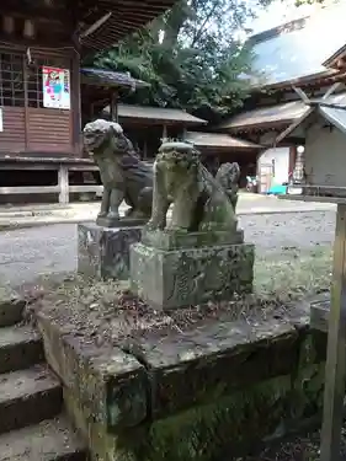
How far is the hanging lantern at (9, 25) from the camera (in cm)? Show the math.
Edges: (8, 15), (8, 34)
Actual size ≈ 37.5 cm
Apparent size = 34 − 15 = 19 px
Focal length ≈ 410 px
Distance from the camera = focal length × actual size ÷ apparent size = 410 × 37.5 ÷ 19 = 809.2 cm
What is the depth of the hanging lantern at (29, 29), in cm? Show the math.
Edges: (30, 19), (28, 38)
Actual size ≈ 38.3 cm
Apparent size = √((30 − 28)² + (38 − 19)²) = 19 px
Distance from the camera = focal length × actual size ÷ apparent size = 410 × 38.3 ÷ 19 = 826.5 cm
